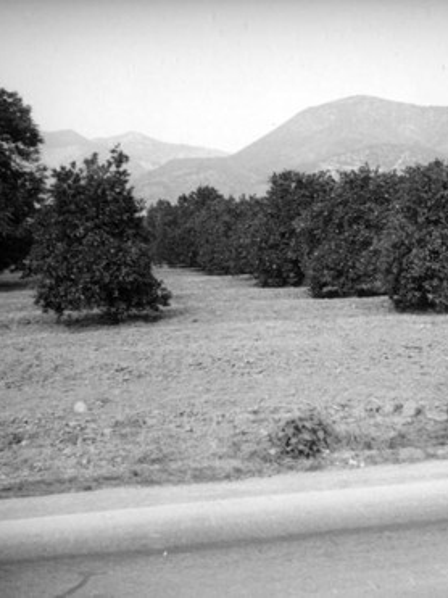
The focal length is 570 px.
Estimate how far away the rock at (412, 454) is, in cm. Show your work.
Edges: (398, 455), (426, 455)
Actual size ≈ 28.5 cm
Apparent size = 426 − 398 = 28 px
Depth = focal length × actual size / apparent size = 570 × 28.5 / 28 = 580.2 cm
